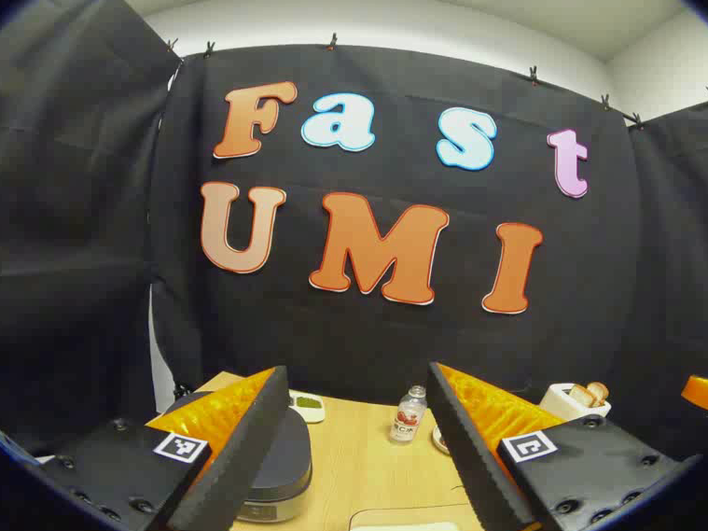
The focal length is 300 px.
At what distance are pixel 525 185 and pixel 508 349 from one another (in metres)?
0.51

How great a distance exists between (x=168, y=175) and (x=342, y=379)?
994mm

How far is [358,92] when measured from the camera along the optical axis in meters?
0.79

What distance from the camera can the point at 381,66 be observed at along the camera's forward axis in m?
0.77

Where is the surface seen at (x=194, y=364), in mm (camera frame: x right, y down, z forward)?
(-644, 468, 1033)

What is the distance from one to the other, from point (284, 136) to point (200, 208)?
40.7 centimetres

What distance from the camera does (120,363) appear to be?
0.80 m

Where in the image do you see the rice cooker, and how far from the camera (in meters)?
(283, 463), 0.327 meters

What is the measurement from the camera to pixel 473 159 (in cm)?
72.9

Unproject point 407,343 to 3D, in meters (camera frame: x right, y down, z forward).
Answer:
(0.147, 0.248, 0.794)

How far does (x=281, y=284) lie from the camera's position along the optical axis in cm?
85.3

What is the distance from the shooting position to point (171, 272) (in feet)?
3.14

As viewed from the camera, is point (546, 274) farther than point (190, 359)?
No

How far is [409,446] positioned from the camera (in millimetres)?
624

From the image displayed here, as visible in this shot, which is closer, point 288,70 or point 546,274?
point 546,274

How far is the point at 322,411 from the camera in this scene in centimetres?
75.2

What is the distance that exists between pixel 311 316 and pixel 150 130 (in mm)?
973

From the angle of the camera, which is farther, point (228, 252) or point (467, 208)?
point (228, 252)
